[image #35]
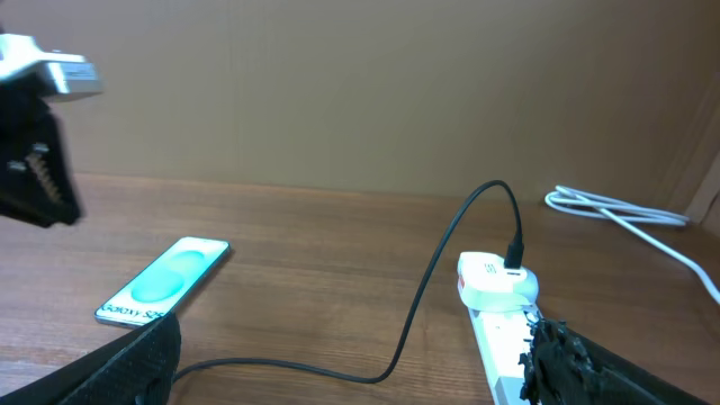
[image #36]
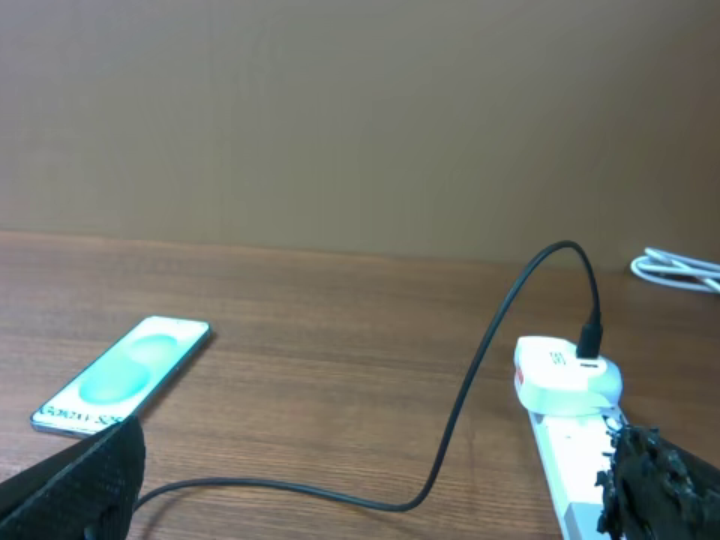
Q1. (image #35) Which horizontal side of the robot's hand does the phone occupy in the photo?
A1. left

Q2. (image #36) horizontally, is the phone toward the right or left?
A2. left

